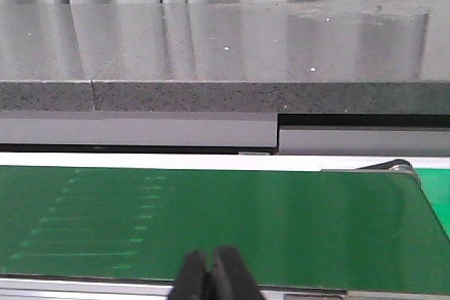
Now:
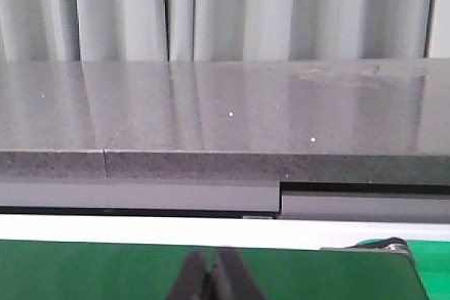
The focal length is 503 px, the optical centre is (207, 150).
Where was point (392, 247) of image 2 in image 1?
[396, 168]
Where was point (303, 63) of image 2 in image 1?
[303, 4]
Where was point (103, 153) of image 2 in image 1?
[90, 83]
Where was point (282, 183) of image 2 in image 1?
[280, 115]
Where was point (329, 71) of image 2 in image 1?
[329, 11]
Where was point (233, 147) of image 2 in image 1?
[229, 78]
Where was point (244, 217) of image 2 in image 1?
[240, 153]
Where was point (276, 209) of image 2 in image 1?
[273, 144]
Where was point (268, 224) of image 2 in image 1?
[265, 158]
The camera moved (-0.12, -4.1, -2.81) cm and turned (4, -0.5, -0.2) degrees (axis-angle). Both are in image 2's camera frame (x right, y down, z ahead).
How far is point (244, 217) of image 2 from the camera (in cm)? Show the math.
In image 1: (240, 153)
Lens distortion: small
Corrected for the turn = (240, 153) rotated by (-4, 0.5, 0.2) degrees = (244, 188)
Disparity in y = 188 − 217 = -29 px
Pixels from centre = 188 − 150 = 38 px
Depth = (focal length × move down − pixels from centre × move ahead) / disparity = (503 × (-4.1) − 38 × (-2.81)) / (-29) = (-2062.3 − (-106.78)) / (-29) = -1955.52 / (-29) = 67.4 cm
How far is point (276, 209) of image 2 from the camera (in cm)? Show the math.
In image 1: (273, 144)
Lens distortion: small
Corrected for the turn = (273, 144) rotated by (-4, 0.5, 0.2) degrees = (278, 179)
Disparity in y = 179 − 209 = -30 px
Pixels from centre = 179 − 150 = 29 px
Depth = (focal length × move down − pixels from centre × move ahead) / disparity = (503 × (-4.1) − 29 × (-2.81)) / (-30) = (-2062.3 − (-81.49)) / (-30) = -1980.81 / (-30) = 66.0 cm
